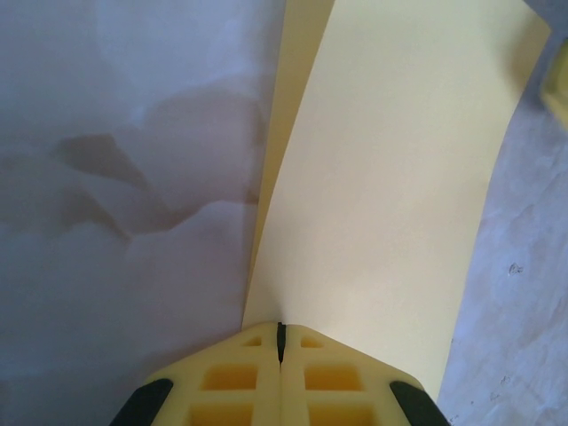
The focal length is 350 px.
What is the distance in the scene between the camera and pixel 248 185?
3.13 inches

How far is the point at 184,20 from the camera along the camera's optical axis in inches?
2.53

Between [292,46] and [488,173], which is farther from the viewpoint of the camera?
[488,173]

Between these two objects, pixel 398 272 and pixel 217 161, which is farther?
pixel 398 272

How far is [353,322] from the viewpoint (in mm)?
109

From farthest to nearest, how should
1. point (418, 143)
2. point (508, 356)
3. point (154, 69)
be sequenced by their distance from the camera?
point (508, 356) > point (418, 143) > point (154, 69)

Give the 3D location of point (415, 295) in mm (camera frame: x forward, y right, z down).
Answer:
(123, 49, 28)

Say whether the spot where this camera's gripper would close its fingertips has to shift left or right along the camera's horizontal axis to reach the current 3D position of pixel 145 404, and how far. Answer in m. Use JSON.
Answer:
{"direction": "left", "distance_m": 0.023}

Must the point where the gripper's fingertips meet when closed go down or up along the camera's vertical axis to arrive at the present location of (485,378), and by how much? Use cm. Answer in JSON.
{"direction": "down", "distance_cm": 4.8}

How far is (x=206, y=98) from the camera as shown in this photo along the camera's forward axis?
0.229 feet

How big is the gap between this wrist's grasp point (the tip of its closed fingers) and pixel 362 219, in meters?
0.04

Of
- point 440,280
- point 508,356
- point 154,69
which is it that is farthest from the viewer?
point 508,356

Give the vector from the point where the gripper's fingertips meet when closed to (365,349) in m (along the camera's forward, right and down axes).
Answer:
(0.022, 0.028, 0.010)

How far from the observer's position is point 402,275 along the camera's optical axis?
11.6cm

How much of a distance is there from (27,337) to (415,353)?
12.4cm

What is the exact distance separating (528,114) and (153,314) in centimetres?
15.2

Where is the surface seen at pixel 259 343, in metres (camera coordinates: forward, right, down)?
(0.081, -0.004, 0.030)

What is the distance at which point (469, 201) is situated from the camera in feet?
0.42

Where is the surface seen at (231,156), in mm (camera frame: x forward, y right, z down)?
(76, -10, -13)

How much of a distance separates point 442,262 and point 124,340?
0.11m

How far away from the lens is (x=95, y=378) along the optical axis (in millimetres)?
72

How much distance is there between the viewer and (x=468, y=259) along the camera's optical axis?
13.8cm

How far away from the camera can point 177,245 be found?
0.07 meters

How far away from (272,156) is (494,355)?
6.56 inches

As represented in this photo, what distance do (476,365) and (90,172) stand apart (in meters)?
0.18

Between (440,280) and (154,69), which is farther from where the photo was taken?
(440,280)

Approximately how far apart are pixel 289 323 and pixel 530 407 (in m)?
0.22
